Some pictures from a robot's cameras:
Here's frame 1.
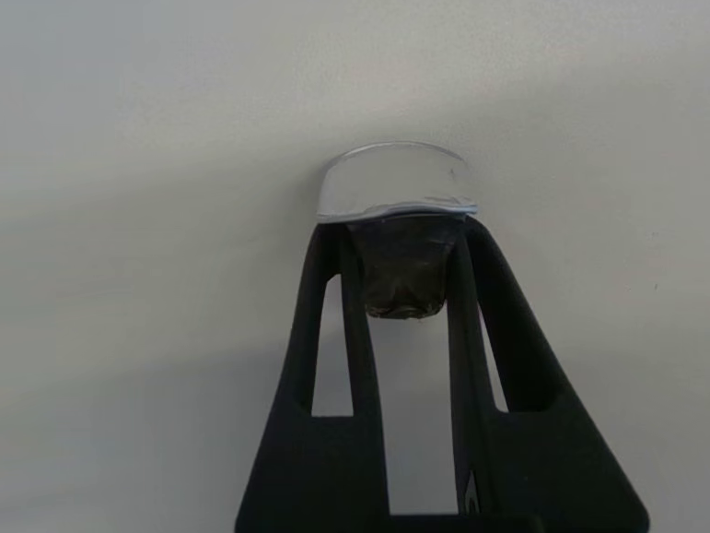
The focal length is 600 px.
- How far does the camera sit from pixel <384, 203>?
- 11.0 centimeters.
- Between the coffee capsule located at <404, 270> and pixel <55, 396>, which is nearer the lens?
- The coffee capsule located at <404, 270>.
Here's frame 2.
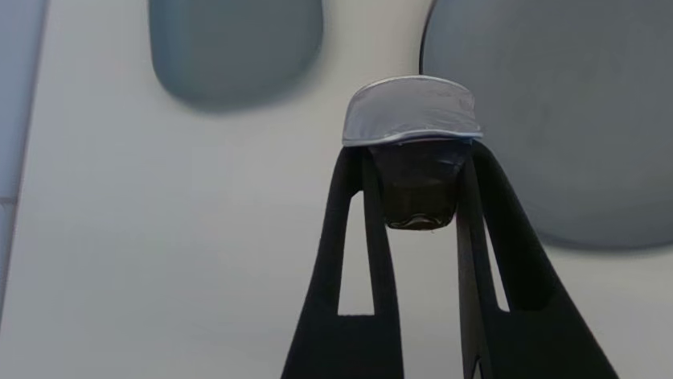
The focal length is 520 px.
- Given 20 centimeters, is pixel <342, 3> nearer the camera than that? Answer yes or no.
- No.
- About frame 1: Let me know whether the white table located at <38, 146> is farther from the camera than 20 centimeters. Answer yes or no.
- No.
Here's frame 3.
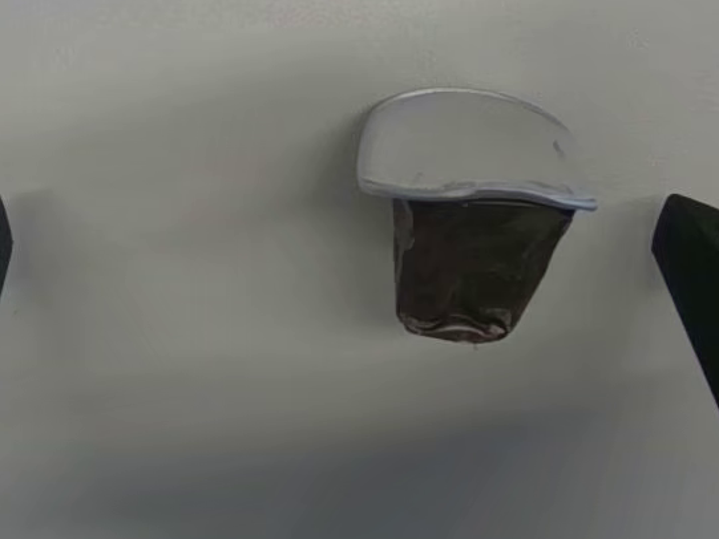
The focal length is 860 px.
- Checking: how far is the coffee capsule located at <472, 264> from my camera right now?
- 10.8 centimeters.
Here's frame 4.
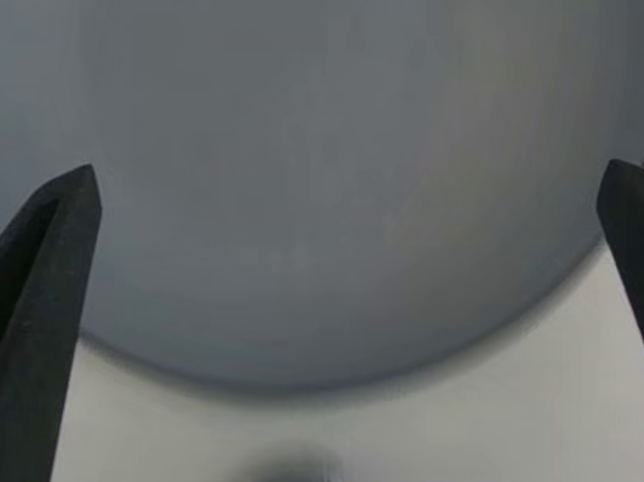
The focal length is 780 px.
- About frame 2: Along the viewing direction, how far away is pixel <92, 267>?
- 41.0 centimeters.
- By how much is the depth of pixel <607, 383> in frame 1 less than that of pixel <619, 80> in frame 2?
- 16.3 centimeters.
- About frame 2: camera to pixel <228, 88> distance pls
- 38.2 centimeters.
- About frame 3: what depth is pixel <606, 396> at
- 13.9 centimeters.
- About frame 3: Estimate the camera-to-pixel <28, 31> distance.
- 12.3 centimeters.
